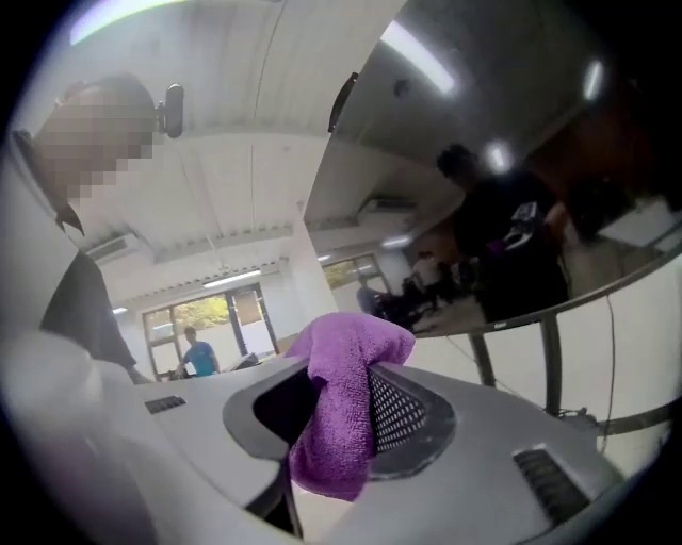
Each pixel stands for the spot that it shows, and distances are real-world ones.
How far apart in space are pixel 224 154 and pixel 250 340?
139.85 inches

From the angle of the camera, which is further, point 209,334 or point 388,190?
point 209,334

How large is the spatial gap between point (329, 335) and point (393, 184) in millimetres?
372

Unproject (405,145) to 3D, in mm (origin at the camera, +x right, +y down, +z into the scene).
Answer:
(136, -279, 282)

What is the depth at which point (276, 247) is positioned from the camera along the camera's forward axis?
10.590ft

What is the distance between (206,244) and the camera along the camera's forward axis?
2.083 metres

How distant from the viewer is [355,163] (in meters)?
0.425

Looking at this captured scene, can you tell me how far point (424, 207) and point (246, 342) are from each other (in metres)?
4.128

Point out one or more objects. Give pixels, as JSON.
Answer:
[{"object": "cloth", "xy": [344, 410]}]

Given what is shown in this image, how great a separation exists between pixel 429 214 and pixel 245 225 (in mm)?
2614

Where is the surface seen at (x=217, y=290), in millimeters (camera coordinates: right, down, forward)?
(-2938, 381, 3248)

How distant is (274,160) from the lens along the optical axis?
1.465 metres

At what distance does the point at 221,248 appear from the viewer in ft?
7.065

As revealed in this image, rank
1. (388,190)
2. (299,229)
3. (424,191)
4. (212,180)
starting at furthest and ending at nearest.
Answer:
(299,229), (212,180), (388,190), (424,191)

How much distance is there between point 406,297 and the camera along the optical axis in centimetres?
39.3

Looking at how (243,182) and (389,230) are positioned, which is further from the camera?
(243,182)

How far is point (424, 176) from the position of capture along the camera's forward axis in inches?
10.72

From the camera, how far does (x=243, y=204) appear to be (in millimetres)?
1844
